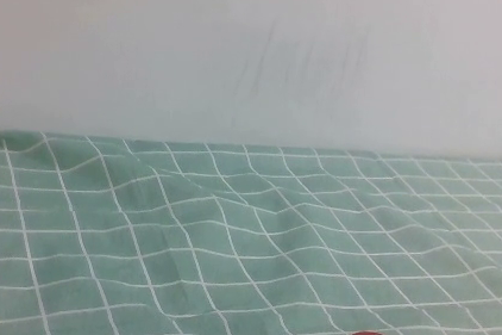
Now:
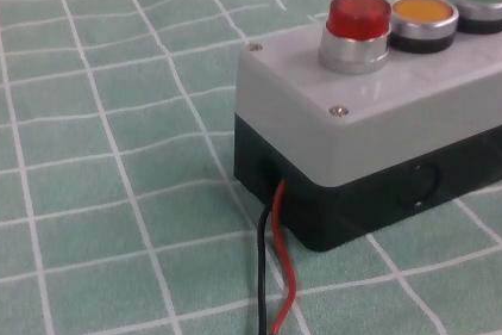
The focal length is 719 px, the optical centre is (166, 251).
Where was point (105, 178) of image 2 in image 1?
out of view
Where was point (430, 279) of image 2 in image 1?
out of view
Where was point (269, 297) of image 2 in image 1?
out of view
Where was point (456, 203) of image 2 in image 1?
out of view
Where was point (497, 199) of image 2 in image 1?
out of view
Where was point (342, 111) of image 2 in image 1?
out of view
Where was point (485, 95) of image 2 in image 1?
out of view
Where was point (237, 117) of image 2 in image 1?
out of view
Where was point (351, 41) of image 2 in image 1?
out of view
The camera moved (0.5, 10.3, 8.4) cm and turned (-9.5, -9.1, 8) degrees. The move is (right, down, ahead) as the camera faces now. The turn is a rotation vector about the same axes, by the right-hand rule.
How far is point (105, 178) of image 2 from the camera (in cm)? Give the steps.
Match in image 1: out of view, so can't triangulate
Depth ≈ 35.3 cm
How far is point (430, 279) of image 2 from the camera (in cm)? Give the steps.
Match in image 1: out of view, so can't triangulate
Depth ≈ 29.4 cm
